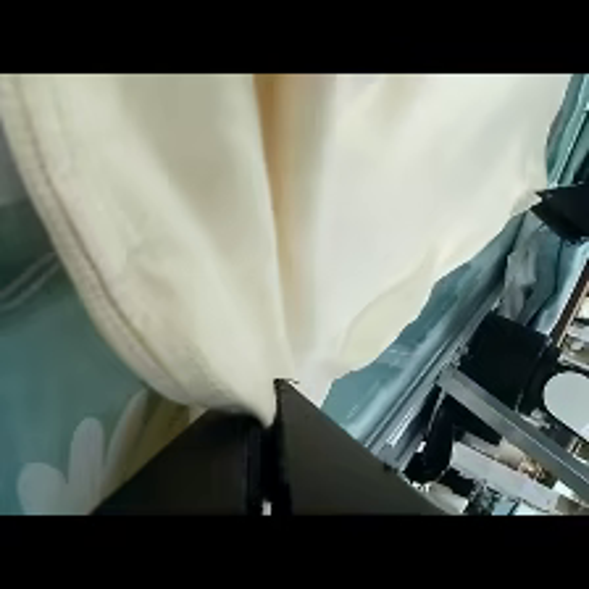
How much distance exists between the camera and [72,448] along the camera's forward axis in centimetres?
18.3

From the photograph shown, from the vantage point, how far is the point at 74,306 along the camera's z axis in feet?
0.519

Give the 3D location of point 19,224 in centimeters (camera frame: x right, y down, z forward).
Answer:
(-5.4, -1.7, 13.4)

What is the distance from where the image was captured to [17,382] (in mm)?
154

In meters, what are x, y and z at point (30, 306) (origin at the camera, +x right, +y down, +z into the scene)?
(-0.057, 0.000, 0.146)

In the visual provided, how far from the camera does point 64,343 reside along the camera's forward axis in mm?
161

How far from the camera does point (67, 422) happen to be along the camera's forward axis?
0.578 ft

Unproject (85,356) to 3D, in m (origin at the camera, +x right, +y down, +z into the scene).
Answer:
(-0.051, 0.014, 0.170)

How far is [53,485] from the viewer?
0.184 metres

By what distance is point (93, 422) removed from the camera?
0.186 meters

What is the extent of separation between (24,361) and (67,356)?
13 mm

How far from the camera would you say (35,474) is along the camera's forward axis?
17.5 centimetres

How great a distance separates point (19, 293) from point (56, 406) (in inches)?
1.60

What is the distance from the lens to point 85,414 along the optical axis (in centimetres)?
18.2
